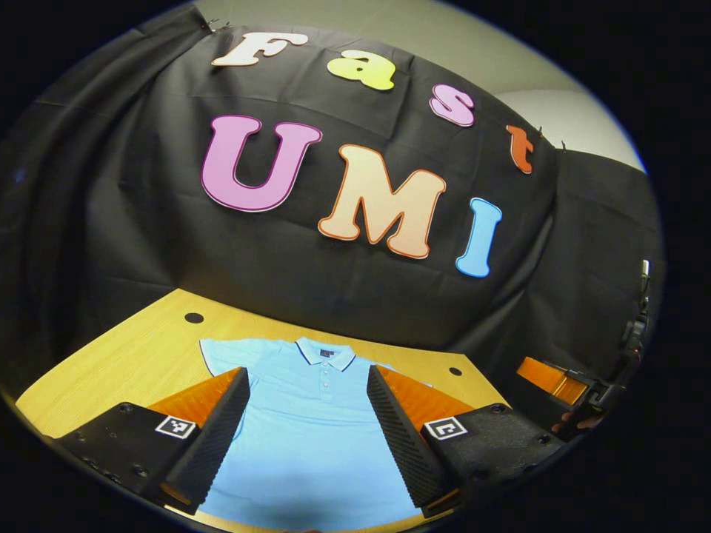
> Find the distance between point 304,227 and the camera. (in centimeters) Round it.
Roughly 61 cm.
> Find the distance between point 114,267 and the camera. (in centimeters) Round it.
Roughly 47 cm.
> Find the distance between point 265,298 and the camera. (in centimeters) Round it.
Roughly 64 cm.
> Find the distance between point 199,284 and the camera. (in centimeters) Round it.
Roughly 61 cm.
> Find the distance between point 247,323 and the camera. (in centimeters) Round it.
Roughly 59 cm.
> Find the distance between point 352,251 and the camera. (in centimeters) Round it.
Roughly 64 cm.
